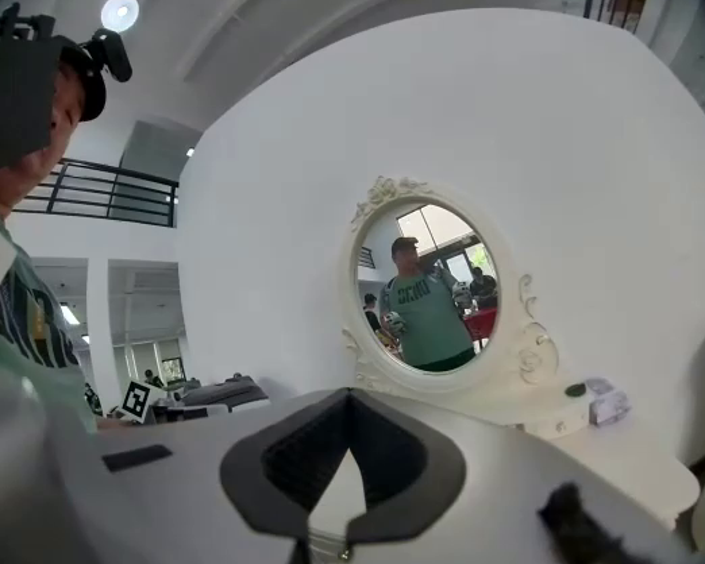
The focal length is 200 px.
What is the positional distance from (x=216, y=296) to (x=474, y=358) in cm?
152.9

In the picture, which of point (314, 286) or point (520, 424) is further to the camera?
point (314, 286)

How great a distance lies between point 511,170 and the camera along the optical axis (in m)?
0.470

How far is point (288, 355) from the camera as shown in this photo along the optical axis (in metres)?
0.888

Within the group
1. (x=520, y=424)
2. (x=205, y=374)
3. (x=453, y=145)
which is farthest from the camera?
(x=205, y=374)

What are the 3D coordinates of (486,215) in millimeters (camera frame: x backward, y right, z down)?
(-507, 380, -192)

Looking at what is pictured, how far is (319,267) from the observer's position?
0.796 metres

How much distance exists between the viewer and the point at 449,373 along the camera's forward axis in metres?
0.563

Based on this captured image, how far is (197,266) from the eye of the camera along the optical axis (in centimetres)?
151.1

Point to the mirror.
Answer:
(434, 289)

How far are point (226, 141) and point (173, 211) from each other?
1.503m

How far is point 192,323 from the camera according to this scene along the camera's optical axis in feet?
5.253

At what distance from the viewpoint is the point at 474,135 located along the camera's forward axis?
20.36 inches

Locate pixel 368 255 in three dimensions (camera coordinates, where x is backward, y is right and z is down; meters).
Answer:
(-0.718, 0.055, -0.094)

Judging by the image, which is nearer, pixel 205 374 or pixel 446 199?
pixel 446 199

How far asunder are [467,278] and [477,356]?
232mm

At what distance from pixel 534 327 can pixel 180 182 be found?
3.672 meters

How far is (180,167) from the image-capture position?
283.7 cm
